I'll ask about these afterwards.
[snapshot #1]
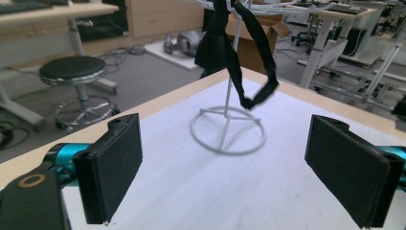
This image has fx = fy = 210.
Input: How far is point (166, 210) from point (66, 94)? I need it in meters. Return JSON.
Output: {"answer_m": 1.77}
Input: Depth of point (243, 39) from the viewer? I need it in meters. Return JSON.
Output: {"answer_m": 1.87}
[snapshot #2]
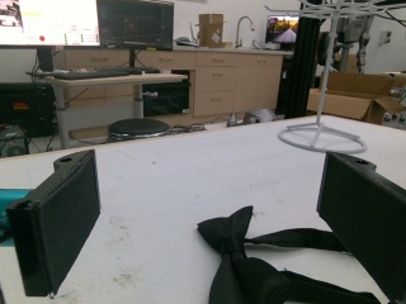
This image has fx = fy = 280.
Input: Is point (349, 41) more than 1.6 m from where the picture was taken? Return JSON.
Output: {"answer": true}
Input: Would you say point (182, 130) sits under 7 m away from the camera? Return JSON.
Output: {"answer": true}
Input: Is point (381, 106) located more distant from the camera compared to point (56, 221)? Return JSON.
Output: {"answer": true}
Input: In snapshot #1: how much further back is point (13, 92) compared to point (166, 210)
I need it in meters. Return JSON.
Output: {"answer_m": 1.37}
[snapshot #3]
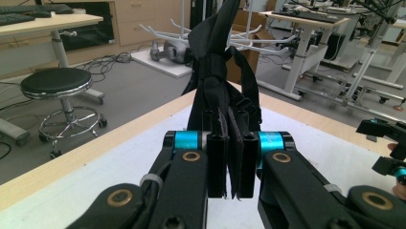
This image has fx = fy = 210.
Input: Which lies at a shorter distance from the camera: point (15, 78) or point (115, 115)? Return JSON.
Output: {"answer": "point (115, 115)"}
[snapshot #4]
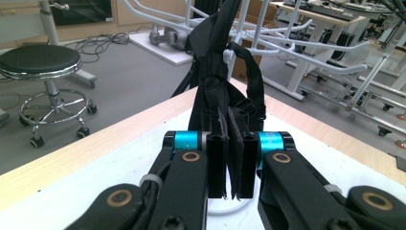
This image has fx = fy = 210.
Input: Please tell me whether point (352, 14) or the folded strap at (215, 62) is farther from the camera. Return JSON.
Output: {"answer": "point (352, 14)"}
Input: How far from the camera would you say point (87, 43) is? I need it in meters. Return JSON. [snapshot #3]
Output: {"answer_m": 2.31}
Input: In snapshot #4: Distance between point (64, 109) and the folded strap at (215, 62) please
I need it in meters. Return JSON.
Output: {"answer_m": 1.26}
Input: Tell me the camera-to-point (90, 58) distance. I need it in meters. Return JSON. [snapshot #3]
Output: {"answer_m": 2.38}
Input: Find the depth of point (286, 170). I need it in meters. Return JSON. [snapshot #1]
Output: {"answer_m": 0.31}
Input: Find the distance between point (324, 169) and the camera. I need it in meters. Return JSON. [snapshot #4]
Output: {"answer_m": 0.35}
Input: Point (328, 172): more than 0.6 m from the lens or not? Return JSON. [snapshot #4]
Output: {"answer": false}
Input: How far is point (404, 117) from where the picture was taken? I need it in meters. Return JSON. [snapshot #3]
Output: {"answer_m": 1.81}
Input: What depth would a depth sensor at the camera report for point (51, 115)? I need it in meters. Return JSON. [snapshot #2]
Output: {"answer_m": 2.31}
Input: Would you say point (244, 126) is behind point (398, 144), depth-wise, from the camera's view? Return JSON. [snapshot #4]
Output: {"answer": false}
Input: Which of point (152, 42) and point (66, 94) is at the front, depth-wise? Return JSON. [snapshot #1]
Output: {"answer": "point (66, 94)"}
